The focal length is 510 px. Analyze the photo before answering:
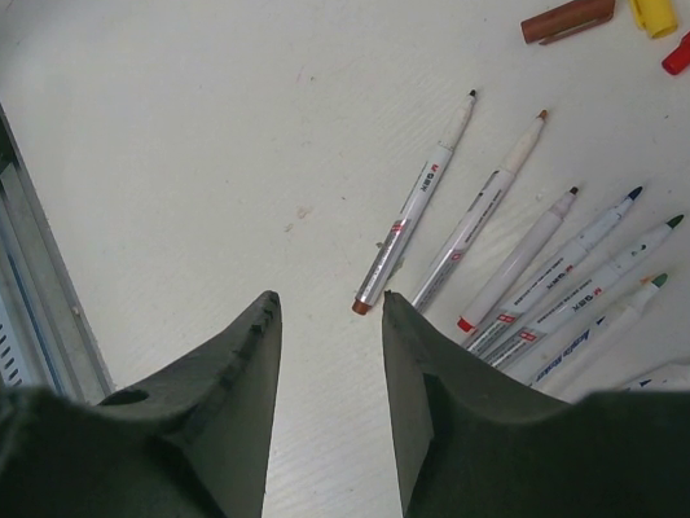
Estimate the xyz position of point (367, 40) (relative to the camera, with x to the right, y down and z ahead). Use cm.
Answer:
(1.3, -12.6, 28.6)

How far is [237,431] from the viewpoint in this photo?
0.08 meters

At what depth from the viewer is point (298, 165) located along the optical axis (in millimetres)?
305

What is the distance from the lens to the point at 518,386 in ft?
0.27

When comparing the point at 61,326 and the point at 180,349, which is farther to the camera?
the point at 61,326

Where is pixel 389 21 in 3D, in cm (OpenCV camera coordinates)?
(2.5, -13.4, 28.0)

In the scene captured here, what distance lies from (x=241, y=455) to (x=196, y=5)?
34.4cm

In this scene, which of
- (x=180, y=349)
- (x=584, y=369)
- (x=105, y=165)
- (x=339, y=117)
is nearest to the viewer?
(x=584, y=369)

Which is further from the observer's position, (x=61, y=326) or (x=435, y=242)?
(x=61, y=326)

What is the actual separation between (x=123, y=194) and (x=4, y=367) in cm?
20.7

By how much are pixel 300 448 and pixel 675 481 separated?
291 millimetres

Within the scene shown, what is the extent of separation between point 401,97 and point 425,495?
0.23 metres

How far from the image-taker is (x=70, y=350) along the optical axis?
0.40 meters

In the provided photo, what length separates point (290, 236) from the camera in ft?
1.01

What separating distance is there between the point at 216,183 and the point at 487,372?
27.7 cm

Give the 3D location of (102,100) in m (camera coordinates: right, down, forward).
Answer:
(-0.189, -0.124, 0.384)

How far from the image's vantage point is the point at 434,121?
10.56 inches

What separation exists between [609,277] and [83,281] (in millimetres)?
362

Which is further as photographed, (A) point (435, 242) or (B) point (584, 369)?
(A) point (435, 242)

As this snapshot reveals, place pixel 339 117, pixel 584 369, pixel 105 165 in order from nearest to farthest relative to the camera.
1. pixel 584 369
2. pixel 339 117
3. pixel 105 165

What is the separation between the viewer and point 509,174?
245mm

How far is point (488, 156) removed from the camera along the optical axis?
25.5 cm

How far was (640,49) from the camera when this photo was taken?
0.742ft
